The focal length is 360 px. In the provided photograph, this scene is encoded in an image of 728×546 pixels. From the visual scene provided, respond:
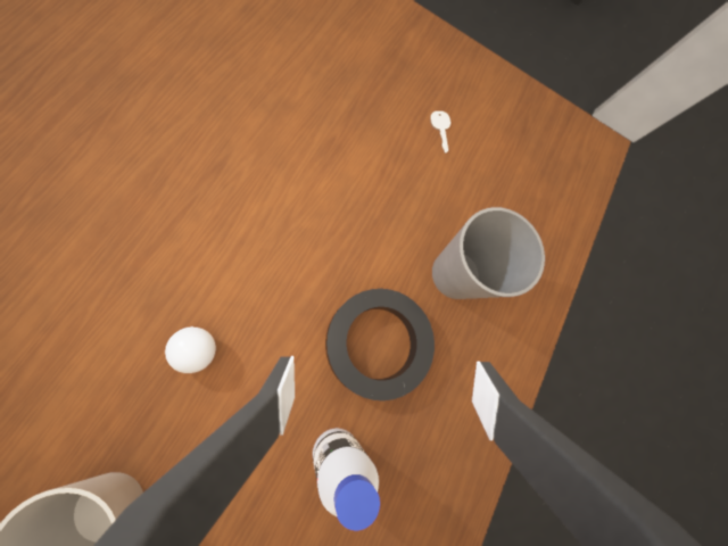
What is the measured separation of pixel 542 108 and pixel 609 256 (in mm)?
944

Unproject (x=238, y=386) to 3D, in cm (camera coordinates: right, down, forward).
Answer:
(-12.7, 11.4, 36.2)

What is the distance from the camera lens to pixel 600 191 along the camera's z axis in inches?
19.80

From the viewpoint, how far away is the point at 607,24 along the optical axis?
1488 mm

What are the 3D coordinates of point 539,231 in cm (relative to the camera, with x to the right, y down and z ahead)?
(23.0, -5.4, 47.0)

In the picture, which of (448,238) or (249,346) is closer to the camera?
(249,346)

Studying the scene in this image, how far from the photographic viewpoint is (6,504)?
30.8 centimetres

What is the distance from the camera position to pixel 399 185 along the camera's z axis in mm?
446

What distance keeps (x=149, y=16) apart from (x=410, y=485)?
61.6 cm

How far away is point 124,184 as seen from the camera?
385 millimetres

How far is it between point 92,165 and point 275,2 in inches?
12.19

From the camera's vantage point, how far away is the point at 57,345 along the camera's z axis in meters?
0.341

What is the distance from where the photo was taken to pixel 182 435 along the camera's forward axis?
1.127ft

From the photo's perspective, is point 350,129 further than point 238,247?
Yes

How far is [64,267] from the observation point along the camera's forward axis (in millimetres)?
356

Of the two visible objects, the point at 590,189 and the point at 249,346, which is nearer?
the point at 249,346

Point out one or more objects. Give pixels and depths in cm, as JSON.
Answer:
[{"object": "ball", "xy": [190, 349], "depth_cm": 32.3}, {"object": "cup", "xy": [490, 257], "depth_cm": 41.0}, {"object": "bottle", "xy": [346, 479], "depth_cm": 24.9}, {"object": "key", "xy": [440, 125], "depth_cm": 47.3}]

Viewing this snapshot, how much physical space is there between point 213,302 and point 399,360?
210mm
